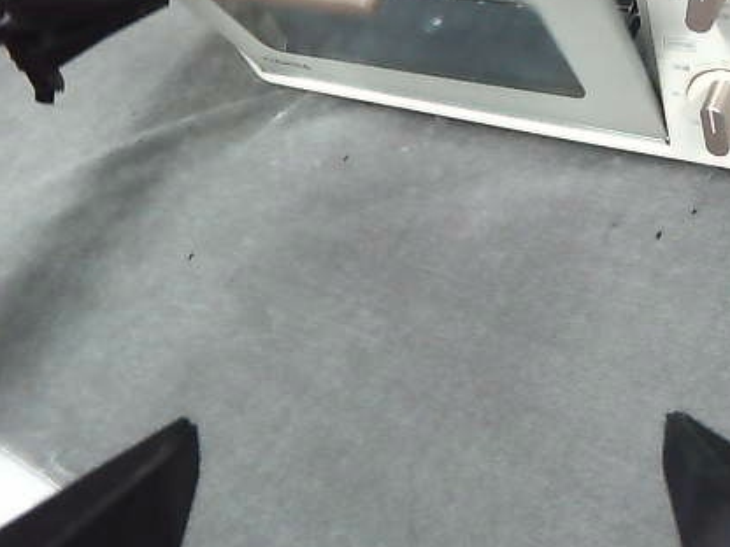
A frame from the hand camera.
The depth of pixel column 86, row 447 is 0.488 meters.
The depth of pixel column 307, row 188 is 0.525 meters.
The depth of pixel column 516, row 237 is 0.438 meters.
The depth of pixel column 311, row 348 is 0.458 meters.
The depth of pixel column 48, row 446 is 0.501 meters.
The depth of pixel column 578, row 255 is 0.416 meters.
